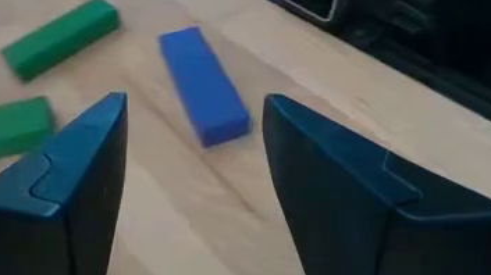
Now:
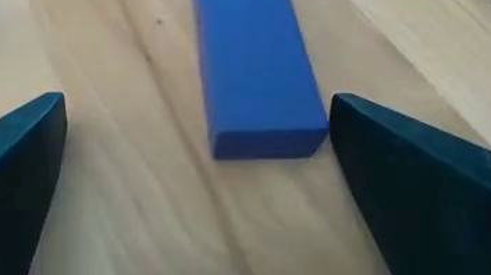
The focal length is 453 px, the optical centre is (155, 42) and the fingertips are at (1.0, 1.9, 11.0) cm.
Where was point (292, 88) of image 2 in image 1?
[229, 101]
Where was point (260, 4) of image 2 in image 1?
[204, 69]
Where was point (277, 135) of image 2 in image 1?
[229, 125]
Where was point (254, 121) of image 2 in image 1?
[216, 121]
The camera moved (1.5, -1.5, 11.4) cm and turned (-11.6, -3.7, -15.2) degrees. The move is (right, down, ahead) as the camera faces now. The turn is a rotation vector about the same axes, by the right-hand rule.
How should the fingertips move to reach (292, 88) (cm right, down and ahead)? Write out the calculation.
Same point in image 1: (229, 101)
Lens distortion: small
Corrected for the turn = (229, 101) rotated by (11.6, 3.7, 15.2) degrees = (252, 31)
Disparity in y = 31 − 88 = -57 px
Pixels from centre = 31 − 42 = -11 px
Depth = (focal length × move down − pixels from centre × move ahead) ÷ disparity = (453 × (-1.5) − (-11) × 11.4) ÷ (-57) = (-679.5 − (-125.4)) ÷ (-57) = -554.1 ÷ (-57) = 9.7 cm
Right of the camera = (x − centre x) × depth ÷ focal length = (292 − 155) × 9.7 ÷ 453 = 2.9 cm
Down from the camera = (y − centre y) × depth ÷ focal length = (88 − 42) × 9.7 ÷ 453 = 1.0 cm
Offset = (right, down, depth) − fingertips = (2.9, 1.0, 9.7) − (1.0, 1.9, 11.0) = (1.9, -0.9, -1.3) cm
Between the fingers? maybe
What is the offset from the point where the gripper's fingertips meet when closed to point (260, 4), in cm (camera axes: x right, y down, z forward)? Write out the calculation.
Same point in image 1: (204, 69)
Lens distortion: small, but the shift is too small to rely on once the turn is undone
Estimated depth ≈ 12.2 cm
Right of the camera = (x − centre x) × depth ÷ focal length = (260 − 155) × 12.2 ÷ 453 = 2.8 cm
Down from the camera = (y − centre y) × depth ÷ focal length = (4 − 42) × 12.2 ÷ 453 = -1.0 cm
Offset = (right, down, depth) − fingertips = (2.8, -1.0, 12.2) − (1.0, 1.9, 11.0) = (1.8, -2.9, 1.2) cm
Between the fingers? no
